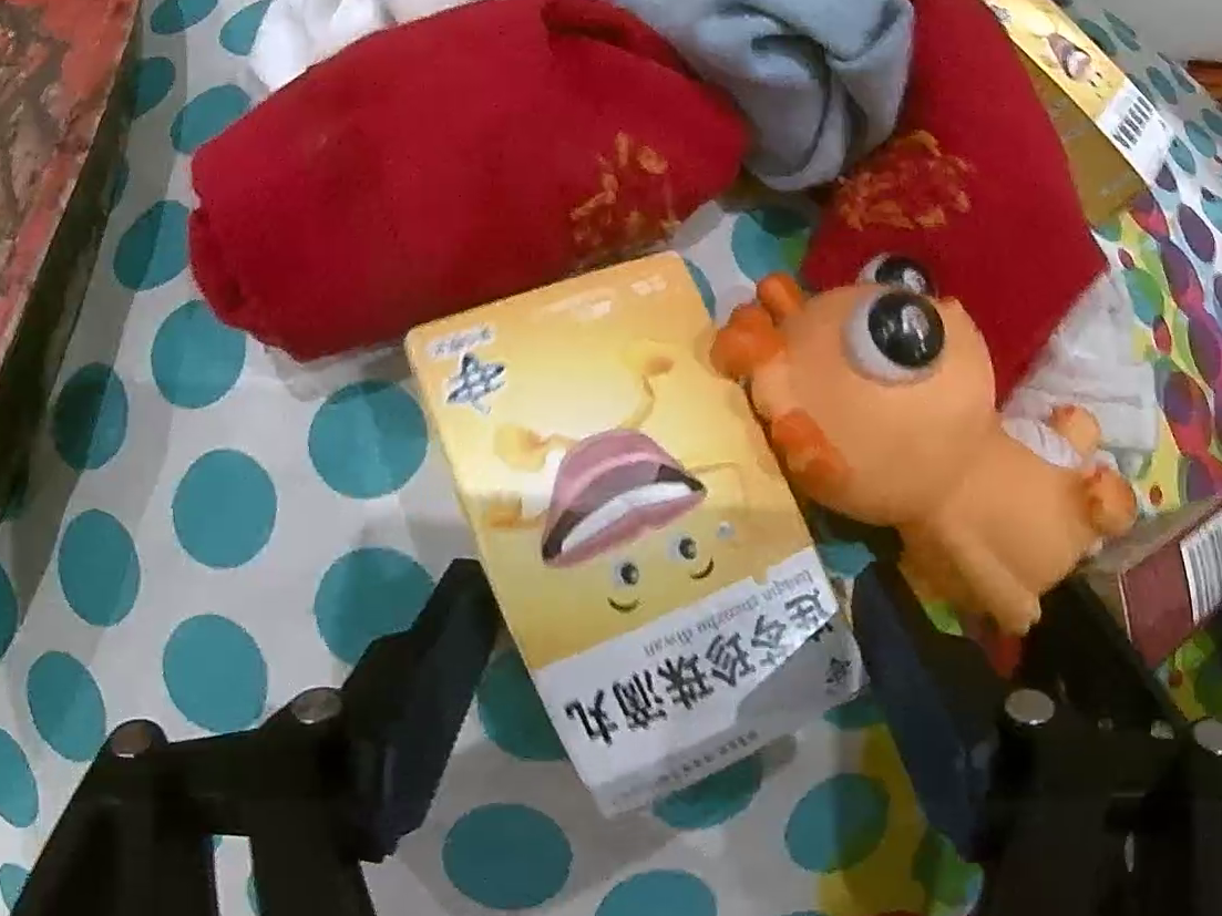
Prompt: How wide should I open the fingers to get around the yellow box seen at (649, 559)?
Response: Roughly 48 millimeters

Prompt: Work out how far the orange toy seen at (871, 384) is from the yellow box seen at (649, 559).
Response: Roughly 43 millimeters

